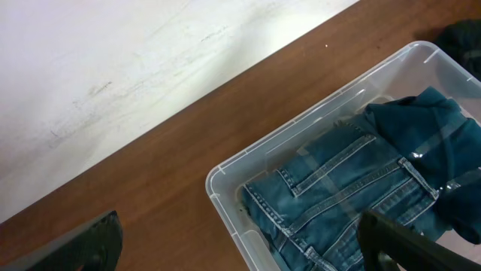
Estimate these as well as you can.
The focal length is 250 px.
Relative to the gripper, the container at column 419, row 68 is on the right.
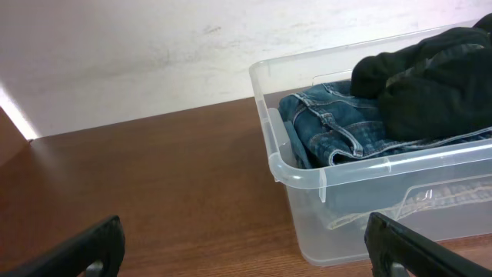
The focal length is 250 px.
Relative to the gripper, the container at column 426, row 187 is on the right.
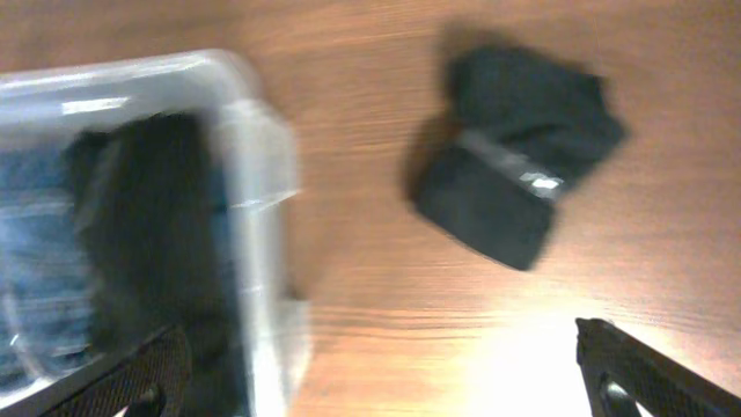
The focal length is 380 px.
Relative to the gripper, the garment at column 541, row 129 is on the right.
